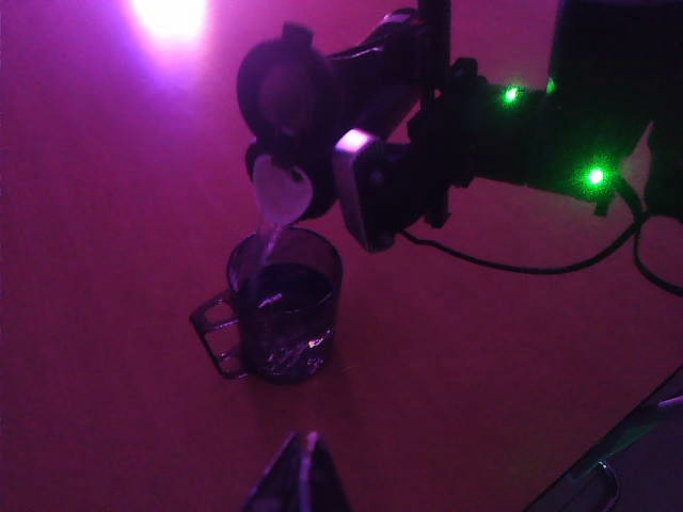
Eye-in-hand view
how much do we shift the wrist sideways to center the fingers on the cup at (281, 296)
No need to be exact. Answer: left 4 cm
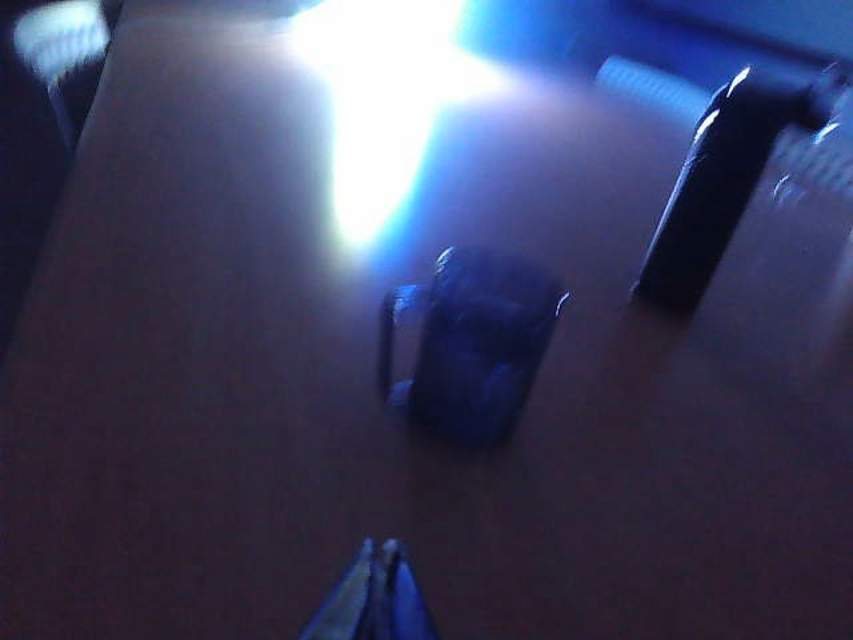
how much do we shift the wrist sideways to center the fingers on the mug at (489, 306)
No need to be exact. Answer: right 4 cm
